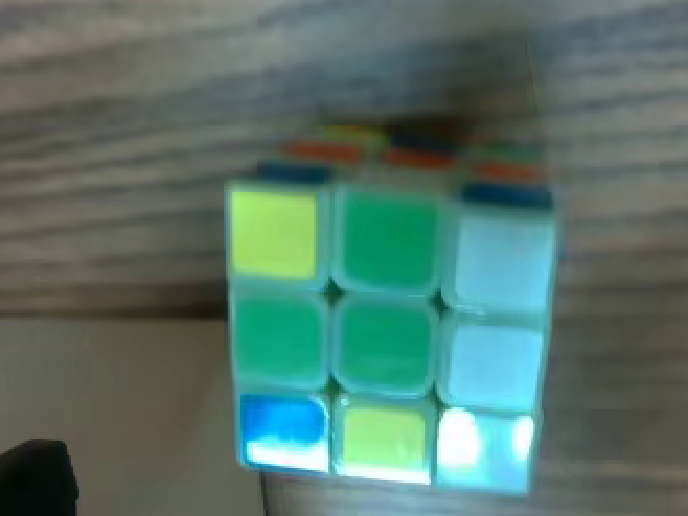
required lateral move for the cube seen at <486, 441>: Right
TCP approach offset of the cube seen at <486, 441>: 2.5 centimetres
